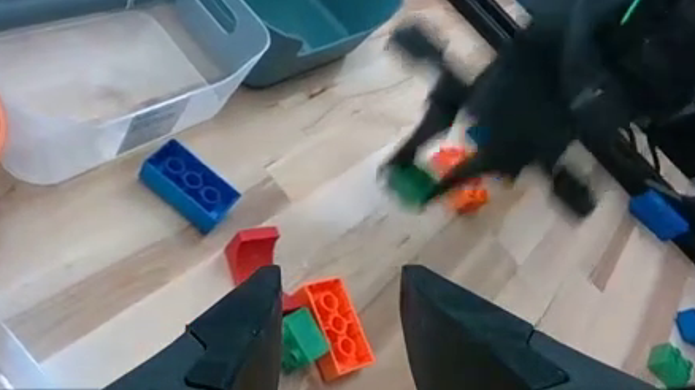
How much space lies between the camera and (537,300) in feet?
1.702

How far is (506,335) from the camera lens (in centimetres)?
7.5

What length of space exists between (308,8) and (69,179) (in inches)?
13.49

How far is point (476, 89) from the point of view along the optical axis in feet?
1.121

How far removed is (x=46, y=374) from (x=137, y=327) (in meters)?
0.056

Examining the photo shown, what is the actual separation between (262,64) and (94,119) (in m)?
0.143

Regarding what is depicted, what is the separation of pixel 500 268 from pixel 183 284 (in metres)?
0.315

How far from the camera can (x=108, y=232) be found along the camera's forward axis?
322 mm

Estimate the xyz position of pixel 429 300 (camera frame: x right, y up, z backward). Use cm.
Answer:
(1.4, -1.8, -8.9)

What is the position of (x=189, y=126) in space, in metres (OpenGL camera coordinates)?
(-0.126, 0.055, -0.399)

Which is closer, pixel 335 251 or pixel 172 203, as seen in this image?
pixel 172 203

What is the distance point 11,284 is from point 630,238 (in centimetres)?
68.1

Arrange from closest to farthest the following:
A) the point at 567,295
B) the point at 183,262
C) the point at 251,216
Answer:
1. the point at 183,262
2. the point at 251,216
3. the point at 567,295

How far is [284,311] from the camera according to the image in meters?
0.338

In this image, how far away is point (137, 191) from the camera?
0.349 metres

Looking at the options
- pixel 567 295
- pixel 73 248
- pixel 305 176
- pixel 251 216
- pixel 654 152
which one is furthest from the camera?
pixel 654 152

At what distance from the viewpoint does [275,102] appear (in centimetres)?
47.0

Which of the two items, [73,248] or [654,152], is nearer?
[73,248]

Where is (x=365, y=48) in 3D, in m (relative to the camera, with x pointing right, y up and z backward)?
(0.019, 0.167, -0.593)

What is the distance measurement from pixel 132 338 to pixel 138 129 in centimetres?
13.9

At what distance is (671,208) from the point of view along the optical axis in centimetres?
71.5

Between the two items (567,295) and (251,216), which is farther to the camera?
(567,295)

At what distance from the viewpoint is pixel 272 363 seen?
87 millimetres
